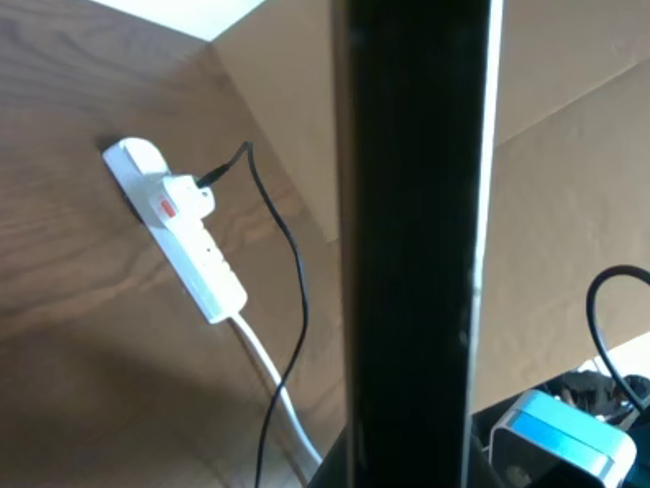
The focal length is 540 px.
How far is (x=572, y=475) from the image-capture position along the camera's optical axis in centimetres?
16.5

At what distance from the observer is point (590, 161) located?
808 mm

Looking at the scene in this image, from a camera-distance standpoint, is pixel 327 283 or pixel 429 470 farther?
pixel 327 283

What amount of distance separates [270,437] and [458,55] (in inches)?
22.17

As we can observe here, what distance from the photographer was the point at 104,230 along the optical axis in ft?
1.697

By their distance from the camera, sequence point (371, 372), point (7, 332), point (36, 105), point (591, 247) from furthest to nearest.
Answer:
point (591, 247) > point (36, 105) > point (7, 332) > point (371, 372)

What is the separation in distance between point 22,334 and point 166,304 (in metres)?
0.151

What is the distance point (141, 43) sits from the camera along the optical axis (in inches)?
30.01

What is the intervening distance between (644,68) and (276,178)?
2.017ft

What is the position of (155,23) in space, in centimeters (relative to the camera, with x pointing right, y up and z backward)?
(-24.3, 32.1, -82.8)

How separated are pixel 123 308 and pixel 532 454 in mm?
396

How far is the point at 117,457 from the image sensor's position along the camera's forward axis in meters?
0.405

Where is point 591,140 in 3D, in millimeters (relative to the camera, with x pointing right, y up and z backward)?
(426, 166, -802)

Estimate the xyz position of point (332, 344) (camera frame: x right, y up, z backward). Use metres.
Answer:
(0.013, -0.147, -0.791)

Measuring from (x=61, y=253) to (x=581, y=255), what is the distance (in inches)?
29.10

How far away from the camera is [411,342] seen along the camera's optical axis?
0.053 m

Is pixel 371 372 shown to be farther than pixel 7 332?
No

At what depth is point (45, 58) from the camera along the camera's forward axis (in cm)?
57.0

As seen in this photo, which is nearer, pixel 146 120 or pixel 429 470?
pixel 429 470

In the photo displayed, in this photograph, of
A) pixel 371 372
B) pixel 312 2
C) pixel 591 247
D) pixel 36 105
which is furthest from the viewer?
pixel 312 2

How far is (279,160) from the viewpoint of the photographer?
38.75 inches

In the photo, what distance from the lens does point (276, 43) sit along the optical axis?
94.1 centimetres

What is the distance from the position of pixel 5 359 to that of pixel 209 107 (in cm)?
54.6
